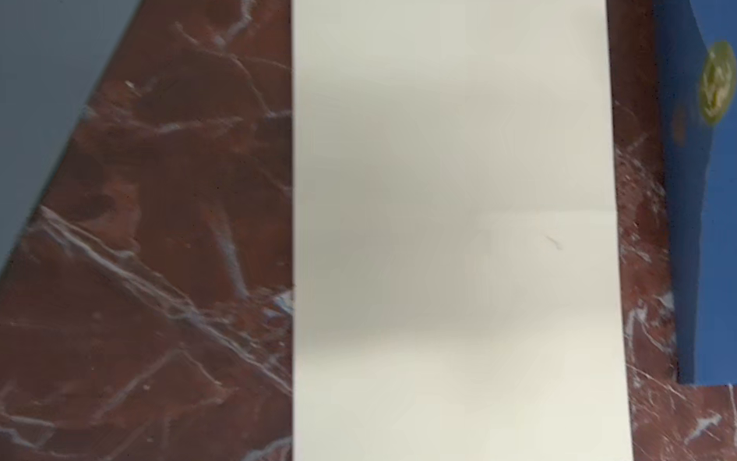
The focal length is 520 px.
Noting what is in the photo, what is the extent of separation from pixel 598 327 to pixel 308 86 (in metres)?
0.16

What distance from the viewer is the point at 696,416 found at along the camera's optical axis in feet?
0.67

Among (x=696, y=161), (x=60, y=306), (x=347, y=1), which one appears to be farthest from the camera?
(x=347, y=1)

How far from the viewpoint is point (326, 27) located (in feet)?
0.80

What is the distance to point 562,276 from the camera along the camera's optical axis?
221 mm

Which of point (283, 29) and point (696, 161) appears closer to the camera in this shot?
point (696, 161)

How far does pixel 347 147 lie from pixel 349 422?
0.344 ft

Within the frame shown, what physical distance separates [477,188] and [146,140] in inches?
5.15

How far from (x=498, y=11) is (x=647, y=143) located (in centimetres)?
9.2

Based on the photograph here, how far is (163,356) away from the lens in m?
0.22

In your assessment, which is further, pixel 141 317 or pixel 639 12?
pixel 639 12

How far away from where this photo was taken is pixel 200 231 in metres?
0.23

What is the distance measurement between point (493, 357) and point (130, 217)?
0.15 metres

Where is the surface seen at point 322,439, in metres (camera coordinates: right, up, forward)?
(-0.016, -0.076, 0.210)

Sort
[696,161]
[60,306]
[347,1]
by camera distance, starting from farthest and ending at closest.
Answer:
1. [347,1]
2. [60,306]
3. [696,161]

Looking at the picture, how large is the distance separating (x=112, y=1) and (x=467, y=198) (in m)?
0.16

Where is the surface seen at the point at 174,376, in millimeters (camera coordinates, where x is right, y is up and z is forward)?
(-67, -52, 218)

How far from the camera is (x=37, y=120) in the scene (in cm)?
23.9

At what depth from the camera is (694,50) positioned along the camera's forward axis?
211 mm

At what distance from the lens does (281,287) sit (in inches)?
8.79

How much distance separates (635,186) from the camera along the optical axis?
230 millimetres

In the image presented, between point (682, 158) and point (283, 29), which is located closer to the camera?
point (682, 158)

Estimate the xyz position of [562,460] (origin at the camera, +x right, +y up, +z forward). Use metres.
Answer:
(0.082, -0.092, 0.204)
